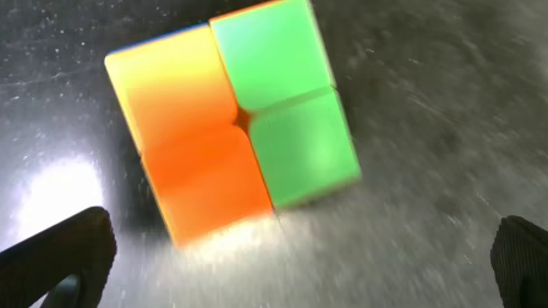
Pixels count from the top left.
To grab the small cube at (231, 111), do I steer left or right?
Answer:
Left
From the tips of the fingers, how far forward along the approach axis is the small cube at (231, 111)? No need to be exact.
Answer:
About 27 mm
